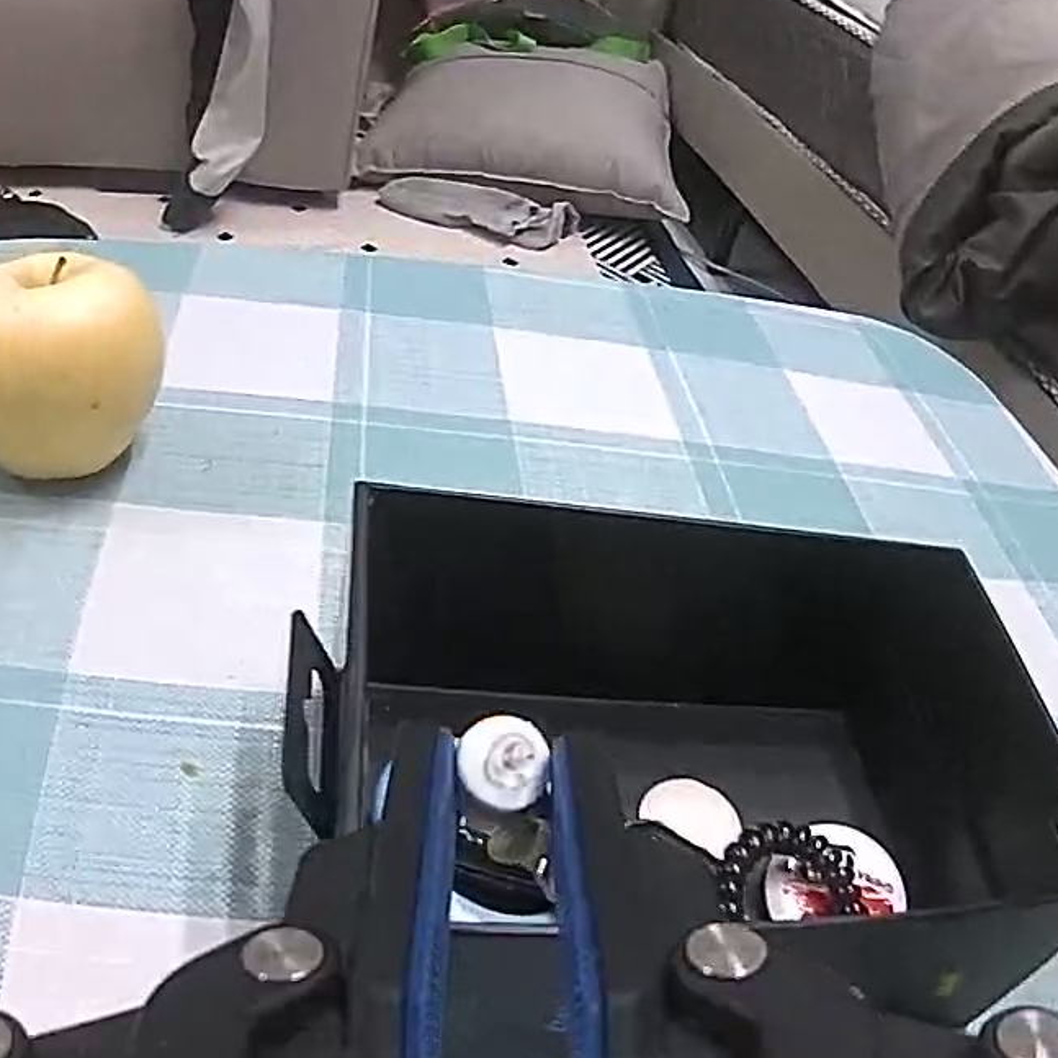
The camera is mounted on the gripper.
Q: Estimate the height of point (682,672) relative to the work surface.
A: roughly 0.017 m
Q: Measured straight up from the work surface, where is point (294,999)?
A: roughly 0.143 m
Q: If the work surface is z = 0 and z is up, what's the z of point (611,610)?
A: roughly 0.040 m
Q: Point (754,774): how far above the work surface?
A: roughly 0.000 m
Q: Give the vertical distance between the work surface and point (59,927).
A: roughly 0.000 m
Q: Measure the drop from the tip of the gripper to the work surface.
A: roughly 0.113 m
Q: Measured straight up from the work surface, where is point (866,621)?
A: roughly 0.043 m
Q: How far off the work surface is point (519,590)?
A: roughly 0.044 m
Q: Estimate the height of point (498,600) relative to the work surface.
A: roughly 0.040 m
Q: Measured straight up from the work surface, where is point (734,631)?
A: roughly 0.035 m
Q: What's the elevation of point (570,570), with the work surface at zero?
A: roughly 0.053 m
